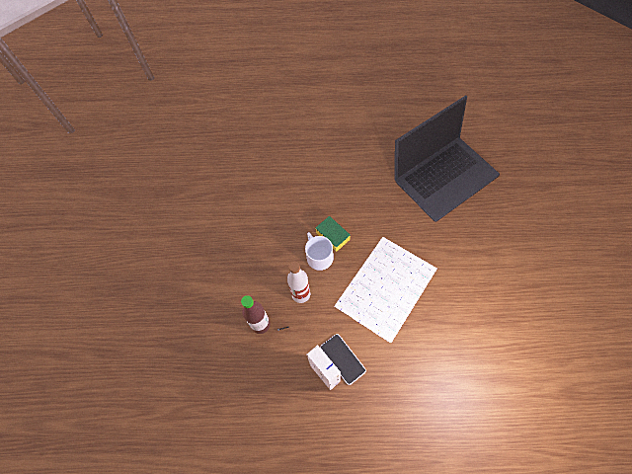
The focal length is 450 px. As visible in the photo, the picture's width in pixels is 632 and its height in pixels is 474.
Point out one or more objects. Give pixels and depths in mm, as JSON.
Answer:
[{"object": "box", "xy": [324, 367], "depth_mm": 1173}, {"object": "laptop", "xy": [440, 163], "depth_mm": 1631}, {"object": "bottle", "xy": [255, 315], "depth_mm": 1257}]

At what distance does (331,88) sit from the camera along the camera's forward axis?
1.837m

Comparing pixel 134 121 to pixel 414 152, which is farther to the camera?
pixel 134 121

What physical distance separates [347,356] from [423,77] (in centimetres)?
119.3

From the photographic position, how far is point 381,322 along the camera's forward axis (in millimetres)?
1390

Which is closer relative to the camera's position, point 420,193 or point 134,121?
point 420,193

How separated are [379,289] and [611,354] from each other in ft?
2.370

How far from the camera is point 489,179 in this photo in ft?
5.219

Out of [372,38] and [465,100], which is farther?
[372,38]

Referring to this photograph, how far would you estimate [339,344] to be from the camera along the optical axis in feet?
4.460

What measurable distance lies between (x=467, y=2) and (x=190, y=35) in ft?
4.174

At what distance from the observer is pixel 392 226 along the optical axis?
5.047 ft

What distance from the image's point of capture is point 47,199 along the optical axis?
1657mm

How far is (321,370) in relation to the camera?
46.08 inches

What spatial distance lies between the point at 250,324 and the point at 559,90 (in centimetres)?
153.1

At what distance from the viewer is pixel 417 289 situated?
4.695 feet

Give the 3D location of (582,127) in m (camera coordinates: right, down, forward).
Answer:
(1.034, -0.423, 1.688)

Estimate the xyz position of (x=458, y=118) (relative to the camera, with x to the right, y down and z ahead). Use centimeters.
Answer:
(51.3, -42.3, 158.3)
